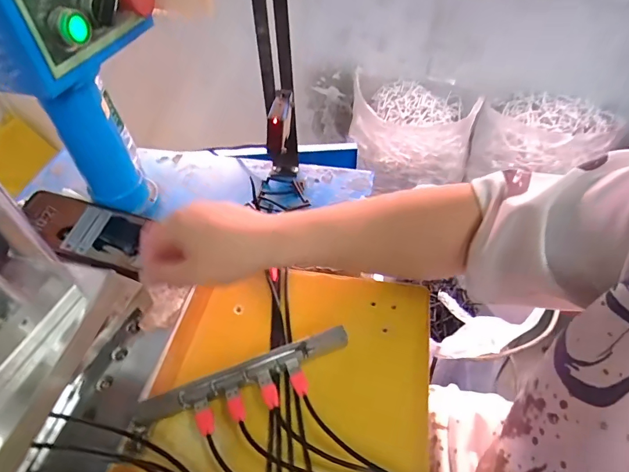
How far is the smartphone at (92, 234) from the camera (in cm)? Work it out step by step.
Opposite edges: (21, 209), (139, 245)
True span across the view ≈ 14.3 cm
Span in pixels = √((139 - 21)² + (245 - 209)²) = 123 px
Focal length ≈ 420 px
Depth = focal length · true span / span in pixels = 420 · 14.3 / 123 = 48.8 cm
